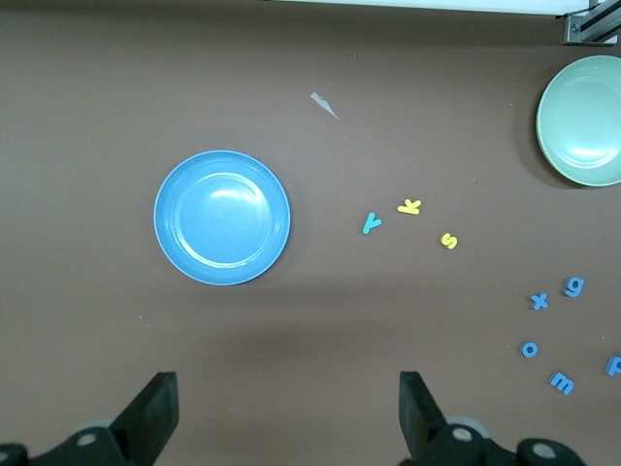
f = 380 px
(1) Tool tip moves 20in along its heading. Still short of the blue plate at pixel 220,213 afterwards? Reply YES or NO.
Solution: NO
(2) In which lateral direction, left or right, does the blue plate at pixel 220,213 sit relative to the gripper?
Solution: Left, that's it.
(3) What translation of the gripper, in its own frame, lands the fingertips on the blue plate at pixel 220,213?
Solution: You'd move 5.1in to the left, 2.5in up and 16.1in forward.
